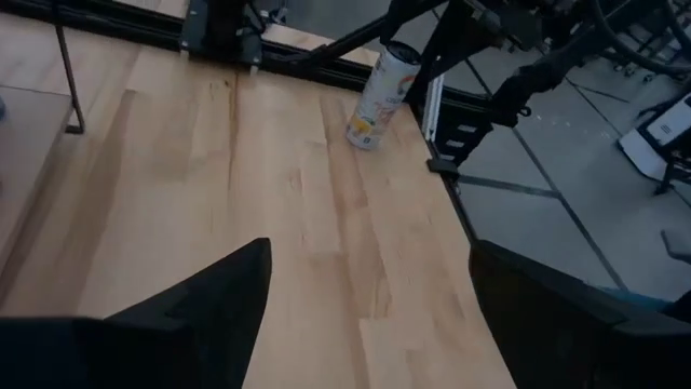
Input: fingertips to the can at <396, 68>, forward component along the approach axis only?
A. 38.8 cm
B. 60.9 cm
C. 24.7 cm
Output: A
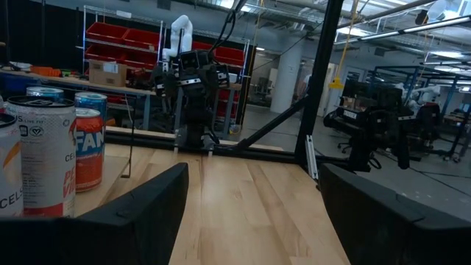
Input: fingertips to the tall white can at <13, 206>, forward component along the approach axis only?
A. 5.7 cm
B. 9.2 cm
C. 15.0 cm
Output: A
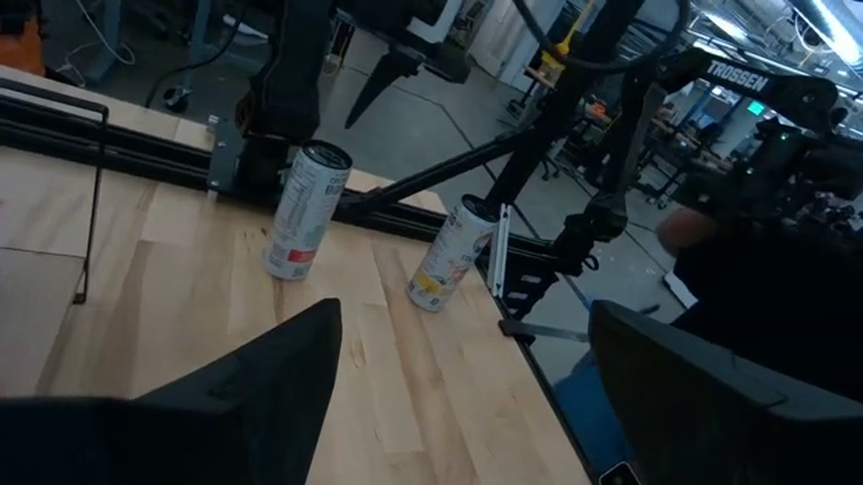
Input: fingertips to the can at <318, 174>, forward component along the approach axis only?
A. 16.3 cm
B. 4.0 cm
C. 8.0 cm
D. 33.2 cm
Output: D
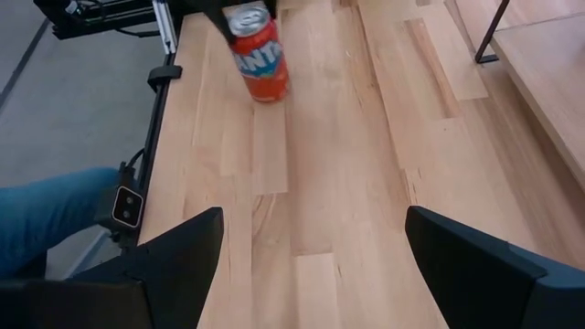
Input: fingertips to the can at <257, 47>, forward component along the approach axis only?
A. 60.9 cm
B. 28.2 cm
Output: B
